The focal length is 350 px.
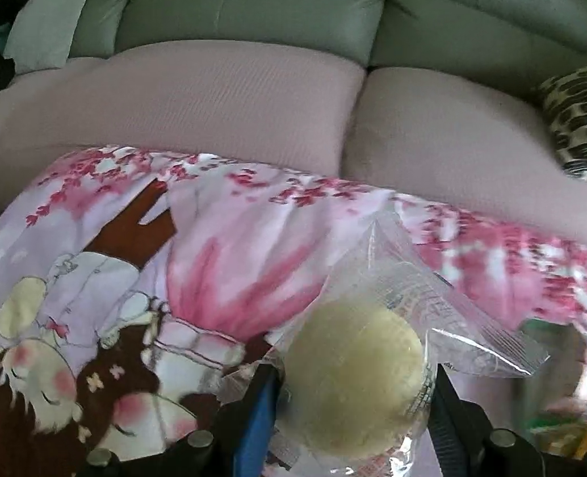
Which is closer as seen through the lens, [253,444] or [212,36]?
[253,444]

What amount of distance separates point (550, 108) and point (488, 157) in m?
0.274

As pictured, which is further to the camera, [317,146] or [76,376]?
[317,146]

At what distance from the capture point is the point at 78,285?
0.865ft

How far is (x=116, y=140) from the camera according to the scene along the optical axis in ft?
1.514

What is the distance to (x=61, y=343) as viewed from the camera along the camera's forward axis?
8.96 inches

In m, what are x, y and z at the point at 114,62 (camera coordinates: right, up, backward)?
(-0.463, 0.450, -0.717)

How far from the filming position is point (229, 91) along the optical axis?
1.855ft

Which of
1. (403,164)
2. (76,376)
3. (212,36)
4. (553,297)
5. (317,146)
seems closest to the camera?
(76,376)

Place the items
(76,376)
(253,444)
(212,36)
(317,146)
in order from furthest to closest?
(212,36) → (317,146) → (76,376) → (253,444)

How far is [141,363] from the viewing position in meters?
0.228

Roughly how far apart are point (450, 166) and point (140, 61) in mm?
720

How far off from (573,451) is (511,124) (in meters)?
0.585

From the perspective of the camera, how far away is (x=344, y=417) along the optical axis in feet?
0.286

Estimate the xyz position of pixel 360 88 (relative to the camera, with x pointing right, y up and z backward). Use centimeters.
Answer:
(14.0, 34.2, -72.9)

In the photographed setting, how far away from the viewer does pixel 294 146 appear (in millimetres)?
468

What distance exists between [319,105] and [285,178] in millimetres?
251

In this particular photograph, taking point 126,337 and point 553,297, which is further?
point 553,297

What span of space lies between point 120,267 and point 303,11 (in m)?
0.803

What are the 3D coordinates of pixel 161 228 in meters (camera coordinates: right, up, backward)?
(-0.125, 0.012, -0.315)

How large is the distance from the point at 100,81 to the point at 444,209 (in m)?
0.736

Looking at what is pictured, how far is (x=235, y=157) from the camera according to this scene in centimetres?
43.5

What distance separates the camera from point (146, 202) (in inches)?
13.45
